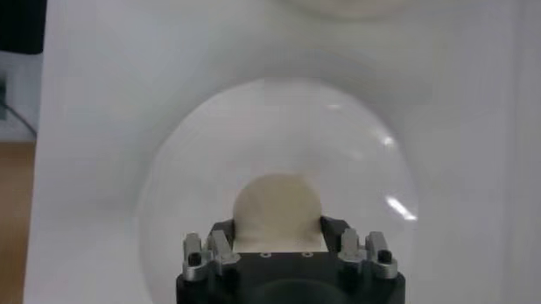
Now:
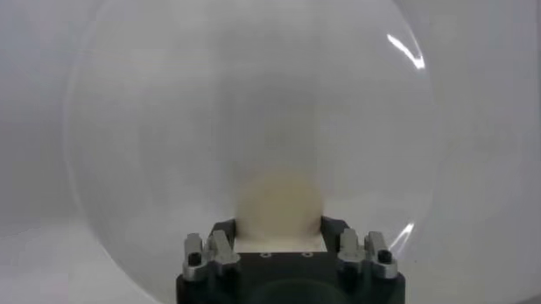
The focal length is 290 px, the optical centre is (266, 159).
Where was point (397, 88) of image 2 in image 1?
[388, 196]
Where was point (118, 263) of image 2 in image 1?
[153, 303]
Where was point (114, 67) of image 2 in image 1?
[180, 159]
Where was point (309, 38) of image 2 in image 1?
[325, 151]
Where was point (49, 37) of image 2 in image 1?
[139, 130]
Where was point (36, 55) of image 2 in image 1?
[128, 142]
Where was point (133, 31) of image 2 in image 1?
[199, 135]
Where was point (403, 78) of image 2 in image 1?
[393, 189]
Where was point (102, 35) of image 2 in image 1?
[178, 137]
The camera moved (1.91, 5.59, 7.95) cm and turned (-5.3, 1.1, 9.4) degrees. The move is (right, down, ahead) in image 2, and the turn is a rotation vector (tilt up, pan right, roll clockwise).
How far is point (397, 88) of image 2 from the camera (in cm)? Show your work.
Same point in image 1: (388, 196)
Lens distortion: small
Corrected for the turn = (388, 196) rotated by (5.3, -1.1, -9.4) degrees = (383, 149)
Disparity in y = 149 - 88 = 61 px
Pixels from centre = 149 - 159 = -10 px
Depth = (focal length · move down - pixels from centre · move ahead) / disparity = (290 · 5.59 - (-10) · 7.95) / 61 = (1621.1 - (-79.5)) / 61 = 1700.6 / 61 = 27.9 cm
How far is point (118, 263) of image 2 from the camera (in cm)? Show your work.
Same point in image 1: (153, 303)
Lens distortion: small
Corrected for the turn = (153, 303) rotated by (5.3, -1.1, -9.4) degrees = (174, 288)
Disparity in x = 174 - 118 = 56 px
Pixels from centre = 174 - 266 = -92 px
Depth = (focal length · move right - pixels from centre · move ahead) / disparity = (290 · 1.91 - (-92) · 7.95) / 56 = (553.9 - (-731.4)) / 56 = 1285.3 / 56 = 23.0 cm
